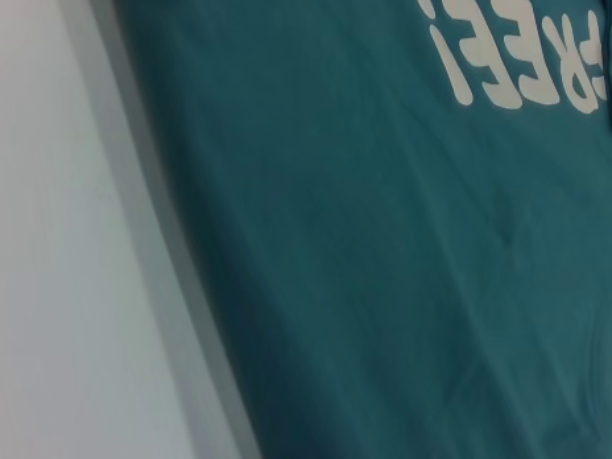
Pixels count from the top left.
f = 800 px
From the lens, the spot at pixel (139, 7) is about 8.2 inches away.
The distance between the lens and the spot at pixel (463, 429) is 9.3 inches.
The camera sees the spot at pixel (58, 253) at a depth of 6.9 inches.
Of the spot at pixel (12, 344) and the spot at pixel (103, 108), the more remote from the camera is the spot at pixel (103, 108).
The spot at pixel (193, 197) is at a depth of 7.9 inches.
